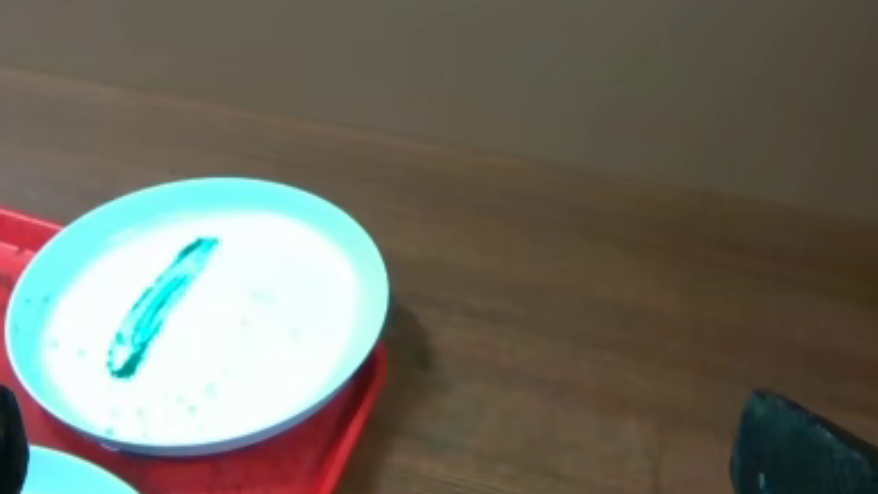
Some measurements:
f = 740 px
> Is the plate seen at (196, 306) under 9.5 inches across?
Yes.
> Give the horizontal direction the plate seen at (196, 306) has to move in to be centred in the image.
right
